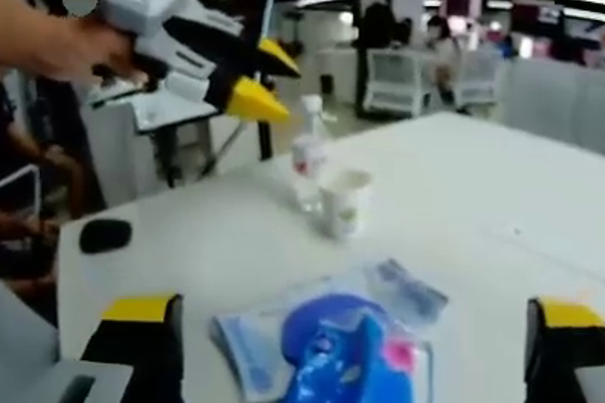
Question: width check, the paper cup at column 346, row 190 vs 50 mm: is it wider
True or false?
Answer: true

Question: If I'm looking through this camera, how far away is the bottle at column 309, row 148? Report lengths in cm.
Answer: The camera is separated from the bottle at column 309, row 148 by 46.9 cm.

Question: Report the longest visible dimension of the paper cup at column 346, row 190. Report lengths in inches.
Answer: Physically, the paper cup at column 346, row 190 is about 3.8 in in length.

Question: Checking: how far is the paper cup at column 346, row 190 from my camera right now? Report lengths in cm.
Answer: Looking through the camera, the paper cup at column 346, row 190 is about 44.3 cm away.

